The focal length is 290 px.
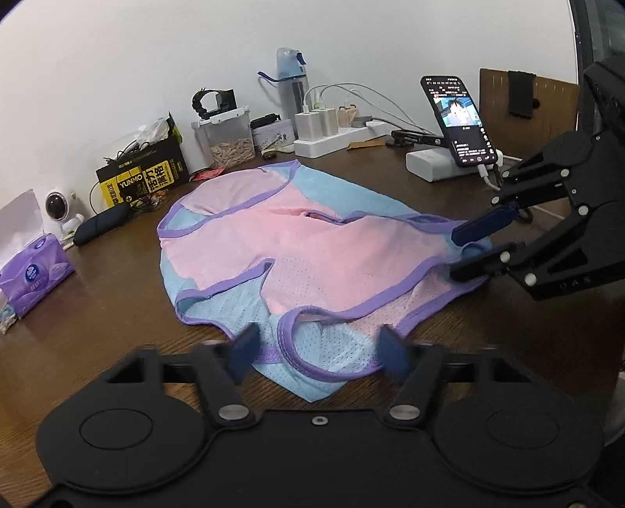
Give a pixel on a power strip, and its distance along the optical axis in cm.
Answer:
(336, 137), 53.5 cm

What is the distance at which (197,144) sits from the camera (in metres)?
0.600

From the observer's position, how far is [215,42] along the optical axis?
1.677ft

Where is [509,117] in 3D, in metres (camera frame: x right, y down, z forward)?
(0.646, -0.475, 0.751)

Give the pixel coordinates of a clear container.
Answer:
[229,137]

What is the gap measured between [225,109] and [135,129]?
0.214 m

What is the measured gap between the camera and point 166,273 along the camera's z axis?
0.906 ft

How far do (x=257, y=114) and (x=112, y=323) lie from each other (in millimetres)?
603

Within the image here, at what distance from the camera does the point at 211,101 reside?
0.533 m

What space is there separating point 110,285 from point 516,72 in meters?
1.181

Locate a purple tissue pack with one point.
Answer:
(35,274)

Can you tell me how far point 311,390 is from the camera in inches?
5.84

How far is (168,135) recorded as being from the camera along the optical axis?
20.05 inches

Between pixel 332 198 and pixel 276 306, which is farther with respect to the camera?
pixel 332 198

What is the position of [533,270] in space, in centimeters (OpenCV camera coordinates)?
(12.4, 0.8, 13.5)

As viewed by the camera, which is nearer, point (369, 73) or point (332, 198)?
point (332, 198)

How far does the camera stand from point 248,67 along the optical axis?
58.4 centimetres

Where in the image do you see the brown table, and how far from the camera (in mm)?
[98, 305], 257 mm

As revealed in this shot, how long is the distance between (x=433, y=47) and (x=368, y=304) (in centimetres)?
112.7

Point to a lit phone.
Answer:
(461, 121)

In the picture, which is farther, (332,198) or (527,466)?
(332,198)

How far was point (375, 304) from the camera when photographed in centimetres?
19.2

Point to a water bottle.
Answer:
(291,86)
